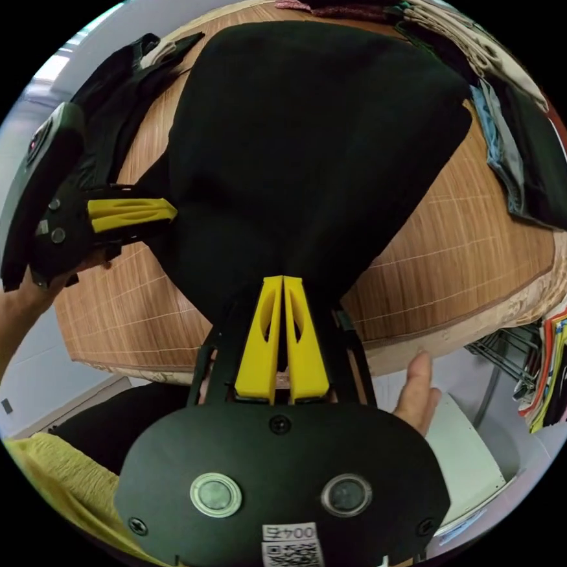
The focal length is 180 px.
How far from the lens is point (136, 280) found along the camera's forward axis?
0.280m

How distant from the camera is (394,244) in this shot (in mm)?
194

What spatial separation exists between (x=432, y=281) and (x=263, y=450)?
10.00 inches

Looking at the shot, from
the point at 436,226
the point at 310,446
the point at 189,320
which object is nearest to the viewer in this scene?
the point at 310,446

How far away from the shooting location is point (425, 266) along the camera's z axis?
0.612 ft

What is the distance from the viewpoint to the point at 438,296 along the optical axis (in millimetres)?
185

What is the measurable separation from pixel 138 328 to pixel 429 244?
517mm

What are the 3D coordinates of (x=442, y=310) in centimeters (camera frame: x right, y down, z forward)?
(21.6, 3.5, 18.5)

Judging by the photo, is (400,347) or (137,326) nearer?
(400,347)

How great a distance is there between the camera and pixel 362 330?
21.4cm

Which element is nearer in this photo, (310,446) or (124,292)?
(310,446)

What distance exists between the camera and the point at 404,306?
199 mm

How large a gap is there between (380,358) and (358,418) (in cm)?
21.2

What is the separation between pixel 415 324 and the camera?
19.6 centimetres

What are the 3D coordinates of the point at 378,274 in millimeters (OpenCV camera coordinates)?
(116, -12, 203)

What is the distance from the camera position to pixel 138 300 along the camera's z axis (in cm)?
28.1

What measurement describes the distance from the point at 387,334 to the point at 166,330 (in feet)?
1.141

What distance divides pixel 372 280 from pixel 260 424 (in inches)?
8.04

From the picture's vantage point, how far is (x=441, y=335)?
0.188 metres

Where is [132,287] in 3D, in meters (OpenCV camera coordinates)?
(-0.301, 0.006, 0.284)

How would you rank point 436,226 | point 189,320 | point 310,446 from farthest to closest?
1. point 189,320
2. point 436,226
3. point 310,446

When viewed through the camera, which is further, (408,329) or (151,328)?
(151,328)

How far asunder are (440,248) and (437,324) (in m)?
0.103
